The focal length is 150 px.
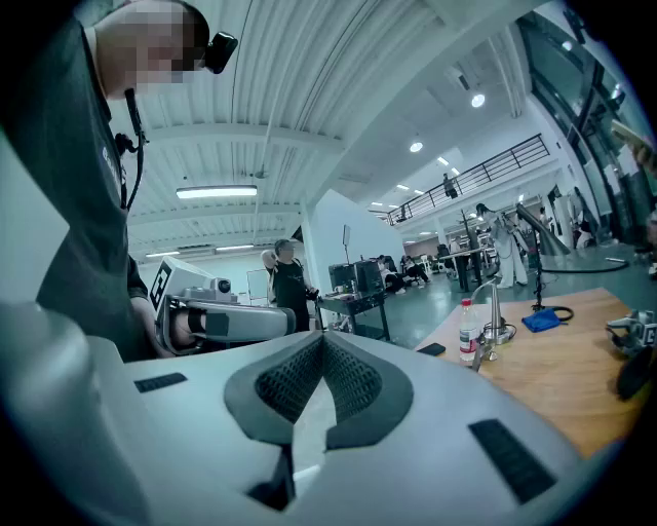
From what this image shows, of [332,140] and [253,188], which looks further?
[253,188]

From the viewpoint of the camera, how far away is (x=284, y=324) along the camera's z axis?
0.12 metres

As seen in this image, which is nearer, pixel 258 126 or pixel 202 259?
pixel 258 126

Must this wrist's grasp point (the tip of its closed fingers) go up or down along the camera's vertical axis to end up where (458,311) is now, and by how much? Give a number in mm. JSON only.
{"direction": "down", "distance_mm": 265}

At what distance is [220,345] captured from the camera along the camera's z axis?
5.13 inches

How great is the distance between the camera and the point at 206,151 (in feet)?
4.66

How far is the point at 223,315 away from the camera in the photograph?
0.378ft

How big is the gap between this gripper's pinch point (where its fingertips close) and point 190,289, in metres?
0.15

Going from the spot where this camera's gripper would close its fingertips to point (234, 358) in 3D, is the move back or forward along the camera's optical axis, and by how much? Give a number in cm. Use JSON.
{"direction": "back", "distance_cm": 4.3}

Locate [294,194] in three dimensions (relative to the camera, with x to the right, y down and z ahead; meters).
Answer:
(-0.715, -1.384, 3.073)

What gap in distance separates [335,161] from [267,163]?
1.01m

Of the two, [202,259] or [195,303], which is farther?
[202,259]

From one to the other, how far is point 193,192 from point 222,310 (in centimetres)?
256.8

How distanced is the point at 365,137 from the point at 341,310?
2137 millimetres

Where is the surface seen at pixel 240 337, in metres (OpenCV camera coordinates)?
(-0.074, 0.065, 0.113)

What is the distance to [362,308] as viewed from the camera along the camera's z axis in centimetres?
169.5

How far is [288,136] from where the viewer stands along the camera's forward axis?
1501 mm

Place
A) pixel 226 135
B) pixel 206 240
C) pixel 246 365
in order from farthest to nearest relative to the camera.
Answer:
pixel 206 240 > pixel 226 135 > pixel 246 365

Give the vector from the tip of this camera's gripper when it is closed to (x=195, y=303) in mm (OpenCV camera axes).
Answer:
(-121, -11, 14)

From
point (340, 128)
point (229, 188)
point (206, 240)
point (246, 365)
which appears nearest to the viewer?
point (246, 365)

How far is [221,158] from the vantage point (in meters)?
1.62

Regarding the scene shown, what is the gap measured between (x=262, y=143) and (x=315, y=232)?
1991mm

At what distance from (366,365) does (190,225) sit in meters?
4.75

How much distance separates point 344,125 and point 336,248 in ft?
7.89

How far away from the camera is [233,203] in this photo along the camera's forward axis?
288.2cm

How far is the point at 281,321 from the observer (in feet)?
0.41

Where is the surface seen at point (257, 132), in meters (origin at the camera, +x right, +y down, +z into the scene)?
(-0.790, -1.431, 1.342)
